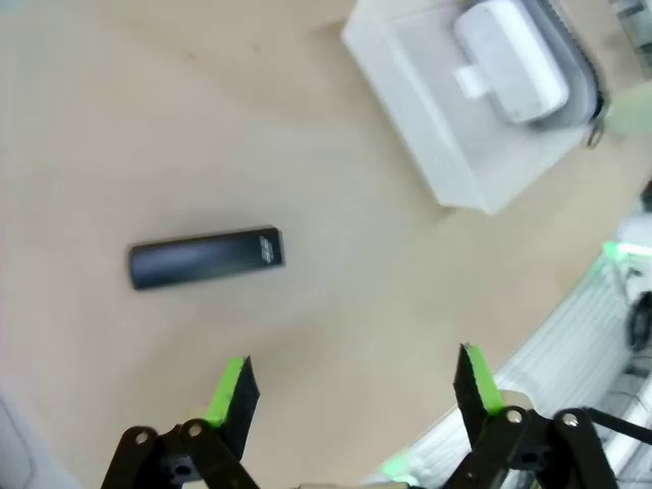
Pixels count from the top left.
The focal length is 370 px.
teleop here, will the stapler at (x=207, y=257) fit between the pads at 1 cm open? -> no
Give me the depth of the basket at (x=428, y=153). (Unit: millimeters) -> 312 mm
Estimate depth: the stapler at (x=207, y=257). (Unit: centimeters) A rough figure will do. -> 24 cm
